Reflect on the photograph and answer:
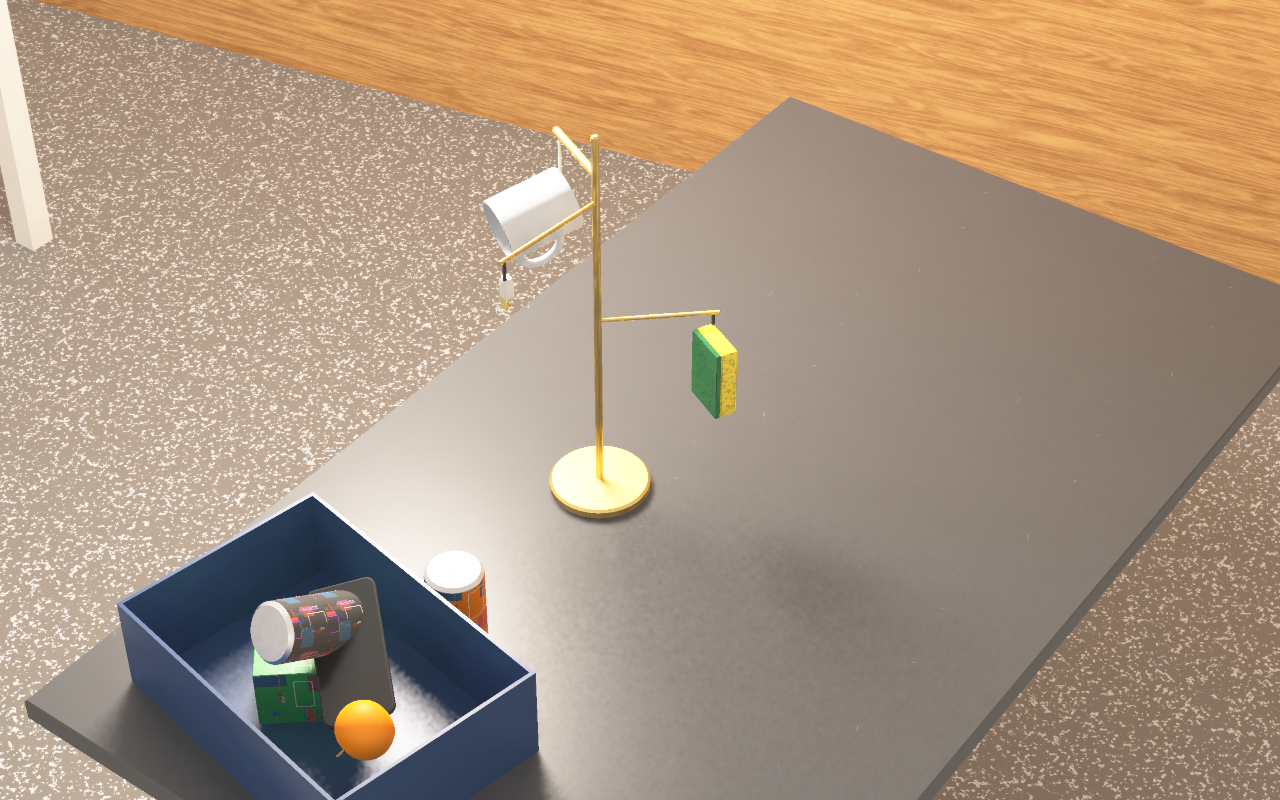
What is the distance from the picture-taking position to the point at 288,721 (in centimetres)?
254.5

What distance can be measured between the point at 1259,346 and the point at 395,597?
3.902 ft

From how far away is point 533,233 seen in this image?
2632 millimetres

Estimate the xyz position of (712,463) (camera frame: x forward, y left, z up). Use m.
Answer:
(2.875, -0.088, -0.077)

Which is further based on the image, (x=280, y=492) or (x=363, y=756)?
(x=280, y=492)

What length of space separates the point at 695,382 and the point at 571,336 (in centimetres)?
39.1

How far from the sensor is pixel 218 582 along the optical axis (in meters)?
2.61

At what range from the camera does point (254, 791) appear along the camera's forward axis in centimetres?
246.0

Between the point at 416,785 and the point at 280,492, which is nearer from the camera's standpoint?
the point at 416,785

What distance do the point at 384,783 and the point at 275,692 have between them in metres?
0.22

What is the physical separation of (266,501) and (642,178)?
3.861 feet

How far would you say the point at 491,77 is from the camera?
4.95 meters

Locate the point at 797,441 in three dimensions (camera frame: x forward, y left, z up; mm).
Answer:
(2906, -193, -51)

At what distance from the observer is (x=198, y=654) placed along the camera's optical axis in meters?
2.62

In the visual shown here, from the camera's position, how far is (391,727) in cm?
239.0

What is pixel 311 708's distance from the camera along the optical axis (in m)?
2.53

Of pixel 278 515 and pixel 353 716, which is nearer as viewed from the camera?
pixel 353 716
